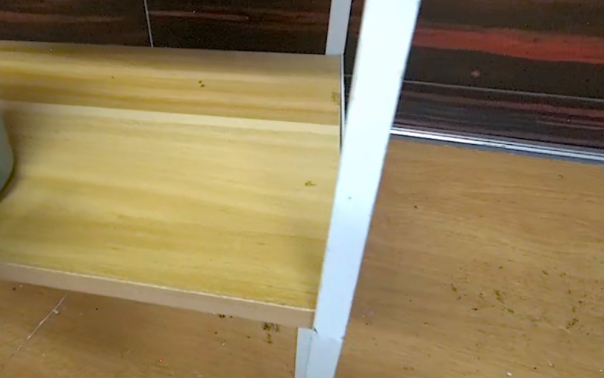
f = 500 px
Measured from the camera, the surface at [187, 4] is 54.2 cm away.
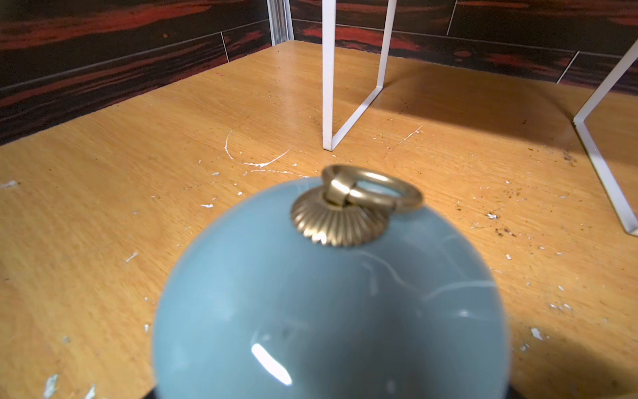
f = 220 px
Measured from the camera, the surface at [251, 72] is 46.5 cm away.
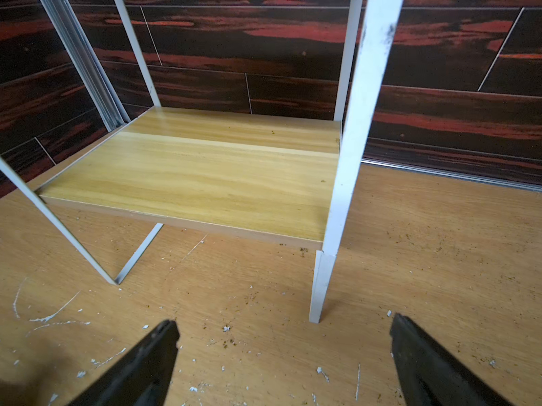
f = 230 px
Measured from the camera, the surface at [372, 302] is 30.0 cm away.
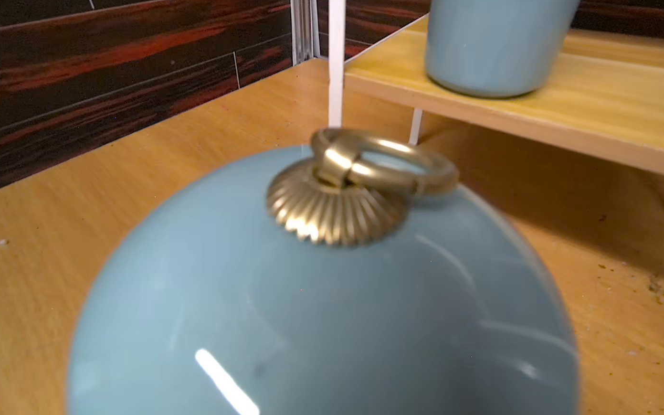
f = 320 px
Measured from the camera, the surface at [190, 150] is 44.9 cm away.
